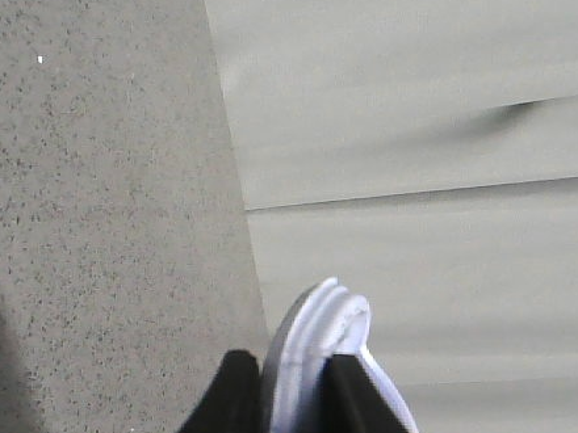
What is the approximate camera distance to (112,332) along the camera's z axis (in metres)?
0.34

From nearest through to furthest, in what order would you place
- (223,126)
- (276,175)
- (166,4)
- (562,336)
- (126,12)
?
(126,12)
(166,4)
(223,126)
(276,175)
(562,336)

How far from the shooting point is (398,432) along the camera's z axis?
0.284ft

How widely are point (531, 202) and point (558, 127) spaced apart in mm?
77

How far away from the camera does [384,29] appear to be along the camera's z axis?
0.55m

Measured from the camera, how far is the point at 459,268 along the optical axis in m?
0.68

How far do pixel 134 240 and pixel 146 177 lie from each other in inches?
1.72

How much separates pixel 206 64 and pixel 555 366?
494mm

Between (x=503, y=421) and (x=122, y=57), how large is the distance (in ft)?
2.05

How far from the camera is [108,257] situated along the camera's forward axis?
1.129 ft

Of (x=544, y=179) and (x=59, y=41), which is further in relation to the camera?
(x=544, y=179)

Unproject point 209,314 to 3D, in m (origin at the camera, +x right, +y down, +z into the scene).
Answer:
(-0.063, 0.077, 0.511)

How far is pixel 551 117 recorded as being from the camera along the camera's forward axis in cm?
57.2

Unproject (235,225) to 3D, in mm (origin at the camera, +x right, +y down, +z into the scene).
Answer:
(-49, 8, 599)

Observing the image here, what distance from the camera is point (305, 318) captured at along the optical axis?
0.357 feet

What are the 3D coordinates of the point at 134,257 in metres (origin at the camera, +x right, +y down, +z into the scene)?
(-0.089, 0.024, 0.376)

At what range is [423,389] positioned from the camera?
0.76 meters

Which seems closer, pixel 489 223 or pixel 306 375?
pixel 306 375

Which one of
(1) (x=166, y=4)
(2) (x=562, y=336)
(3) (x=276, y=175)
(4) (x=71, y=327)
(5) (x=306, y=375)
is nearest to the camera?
(5) (x=306, y=375)

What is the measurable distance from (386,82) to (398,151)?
0.07 meters

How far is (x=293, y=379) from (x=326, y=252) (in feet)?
1.85

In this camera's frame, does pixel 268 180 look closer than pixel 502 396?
Yes

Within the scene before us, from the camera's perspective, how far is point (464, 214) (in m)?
0.63
